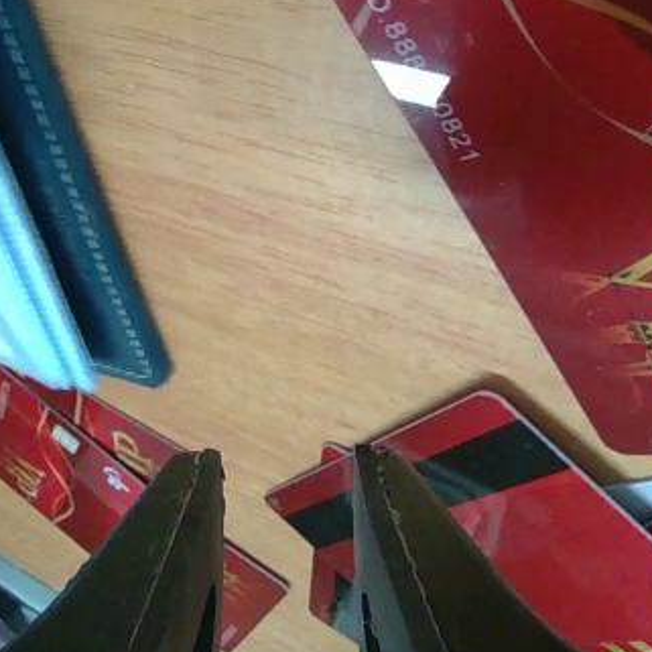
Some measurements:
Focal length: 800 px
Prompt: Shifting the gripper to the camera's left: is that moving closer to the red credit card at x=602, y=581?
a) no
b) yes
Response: a

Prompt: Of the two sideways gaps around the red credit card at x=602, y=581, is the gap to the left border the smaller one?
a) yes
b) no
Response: b

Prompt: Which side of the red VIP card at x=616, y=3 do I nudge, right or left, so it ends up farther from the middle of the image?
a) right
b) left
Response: b

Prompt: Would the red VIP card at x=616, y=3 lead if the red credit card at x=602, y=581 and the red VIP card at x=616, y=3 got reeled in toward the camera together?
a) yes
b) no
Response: a

